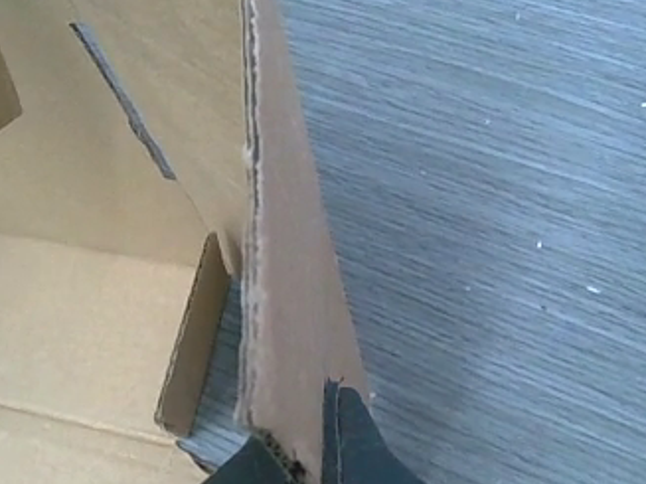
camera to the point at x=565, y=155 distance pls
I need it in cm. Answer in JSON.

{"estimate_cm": 25.3}

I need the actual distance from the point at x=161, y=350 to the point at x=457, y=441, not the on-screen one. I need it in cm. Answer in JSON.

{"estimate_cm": 10.2}

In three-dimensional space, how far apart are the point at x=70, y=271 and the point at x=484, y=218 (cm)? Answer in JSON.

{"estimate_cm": 14.4}

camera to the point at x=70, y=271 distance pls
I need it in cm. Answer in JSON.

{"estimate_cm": 27.4}

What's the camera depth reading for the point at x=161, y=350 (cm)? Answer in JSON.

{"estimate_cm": 25.8}

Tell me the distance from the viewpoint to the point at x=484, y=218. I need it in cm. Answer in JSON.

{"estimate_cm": 25.1}

